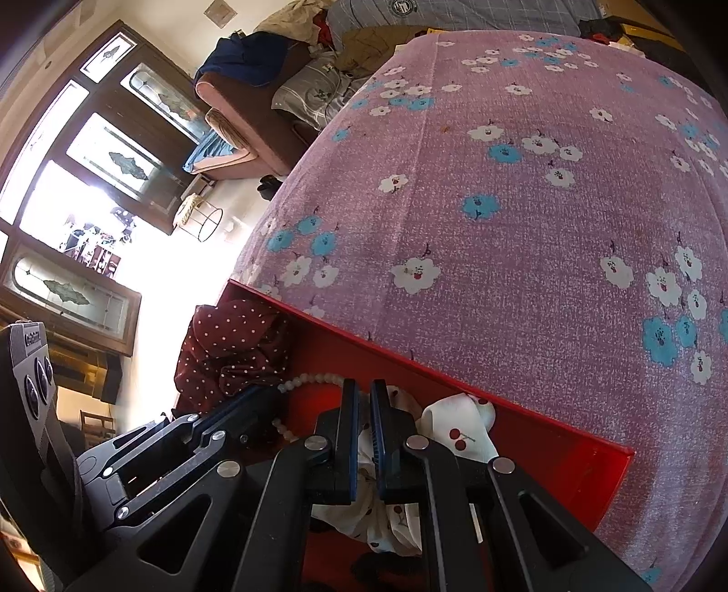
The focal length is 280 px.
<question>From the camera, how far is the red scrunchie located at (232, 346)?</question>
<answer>0.143 m</answer>
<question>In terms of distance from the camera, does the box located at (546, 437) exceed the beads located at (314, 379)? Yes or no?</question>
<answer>no</answer>
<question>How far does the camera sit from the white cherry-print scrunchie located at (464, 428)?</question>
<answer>0.084 m</answer>
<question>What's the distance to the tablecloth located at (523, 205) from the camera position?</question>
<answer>0.135 m</answer>
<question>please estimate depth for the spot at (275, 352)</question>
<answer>0.153 m</answer>
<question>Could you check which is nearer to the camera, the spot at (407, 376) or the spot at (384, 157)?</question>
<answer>the spot at (407, 376)</answer>
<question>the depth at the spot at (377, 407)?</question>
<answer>0.099 m</answer>
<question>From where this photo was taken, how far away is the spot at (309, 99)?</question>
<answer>1.061 m</answer>
